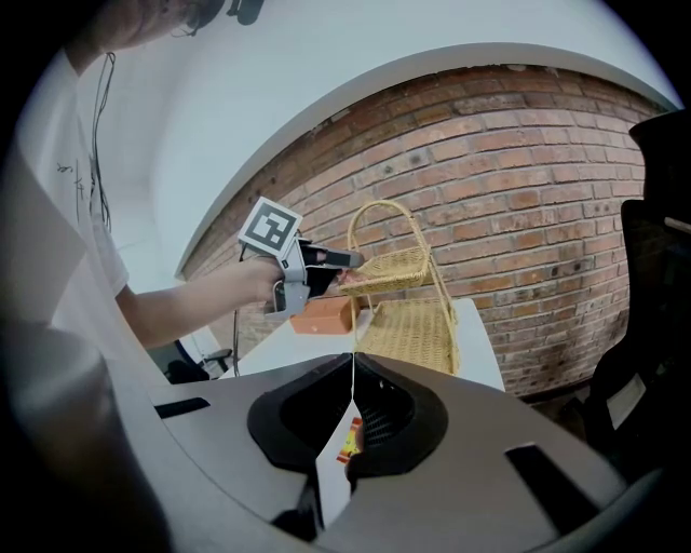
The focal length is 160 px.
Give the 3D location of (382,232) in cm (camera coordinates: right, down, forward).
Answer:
(9.5, -13.2, 50.8)

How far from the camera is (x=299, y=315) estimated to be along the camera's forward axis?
0.596m

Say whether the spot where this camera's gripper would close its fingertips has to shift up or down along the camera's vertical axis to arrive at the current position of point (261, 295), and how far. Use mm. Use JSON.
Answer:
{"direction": "up", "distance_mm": 23}

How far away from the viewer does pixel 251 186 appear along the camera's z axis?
2.155 ft

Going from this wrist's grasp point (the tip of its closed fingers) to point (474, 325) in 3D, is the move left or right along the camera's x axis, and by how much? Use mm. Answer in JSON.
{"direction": "right", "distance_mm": 318}

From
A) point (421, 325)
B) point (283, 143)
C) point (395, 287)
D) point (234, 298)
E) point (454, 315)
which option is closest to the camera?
point (234, 298)

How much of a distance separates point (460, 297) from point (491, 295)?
4.15 inches

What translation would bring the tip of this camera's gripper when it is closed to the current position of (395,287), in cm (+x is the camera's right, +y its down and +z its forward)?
(7.5, -3.1, 14.7)

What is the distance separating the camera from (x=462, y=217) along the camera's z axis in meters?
0.398

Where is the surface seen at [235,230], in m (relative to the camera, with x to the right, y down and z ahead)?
(-0.684, -0.255, 0.819)

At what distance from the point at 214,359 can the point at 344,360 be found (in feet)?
4.305

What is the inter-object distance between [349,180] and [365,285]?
1.296 feet

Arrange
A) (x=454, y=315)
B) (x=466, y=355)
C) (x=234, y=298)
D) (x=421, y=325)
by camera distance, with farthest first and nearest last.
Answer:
1. (x=421, y=325)
2. (x=454, y=315)
3. (x=466, y=355)
4. (x=234, y=298)

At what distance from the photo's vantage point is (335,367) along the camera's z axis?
0.284ft

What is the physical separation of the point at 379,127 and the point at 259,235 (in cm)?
48.1

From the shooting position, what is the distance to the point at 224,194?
23.72 inches

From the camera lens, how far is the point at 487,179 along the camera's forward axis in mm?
332

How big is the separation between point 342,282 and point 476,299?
45.9cm

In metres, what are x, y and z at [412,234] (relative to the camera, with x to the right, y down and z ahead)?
(0.183, -0.120, 0.475)

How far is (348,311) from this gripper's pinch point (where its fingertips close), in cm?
45.7

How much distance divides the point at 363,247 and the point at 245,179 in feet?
1.961

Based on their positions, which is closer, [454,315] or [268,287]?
[268,287]

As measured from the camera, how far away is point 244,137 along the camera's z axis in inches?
16.14

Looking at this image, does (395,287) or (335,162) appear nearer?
(395,287)

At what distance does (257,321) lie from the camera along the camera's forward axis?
1.067m

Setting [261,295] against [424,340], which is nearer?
[261,295]

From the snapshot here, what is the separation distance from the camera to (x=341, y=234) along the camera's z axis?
56.9cm
